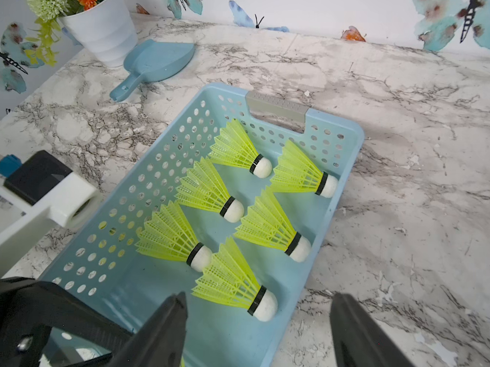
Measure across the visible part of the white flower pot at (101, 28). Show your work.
True size ≈ 10.6 cm
Edges: (83, 45), (131, 19)
Size in pixels = √((131 − 83)² + (45 − 19)²) = 55 px
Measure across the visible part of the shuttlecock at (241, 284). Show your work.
True size ≈ 7.8 cm
Edges: (210, 264), (277, 308)
Size in pixels = √((277 − 210)² + (308 − 264)²) = 80 px
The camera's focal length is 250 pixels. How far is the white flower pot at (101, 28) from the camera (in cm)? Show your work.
Distance from the camera = focal length × true size ÷ size in pixels = 250 × 10.6 ÷ 55 = 48.2 cm
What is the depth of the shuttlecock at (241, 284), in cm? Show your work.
Distance from the camera = focal length × true size ÷ size in pixels = 250 × 7.8 ÷ 80 = 24.4 cm
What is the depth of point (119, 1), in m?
0.48
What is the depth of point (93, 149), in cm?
42.5
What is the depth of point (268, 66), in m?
0.45
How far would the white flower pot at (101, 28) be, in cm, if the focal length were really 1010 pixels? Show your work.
Distance from the camera = focal length × true size ÷ size in pixels = 1010 × 10.6 ÷ 55 = 194.7 cm
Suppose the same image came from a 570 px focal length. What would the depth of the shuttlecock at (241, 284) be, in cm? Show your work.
Distance from the camera = focal length × true size ÷ size in pixels = 570 × 7.8 ÷ 80 = 55.6 cm
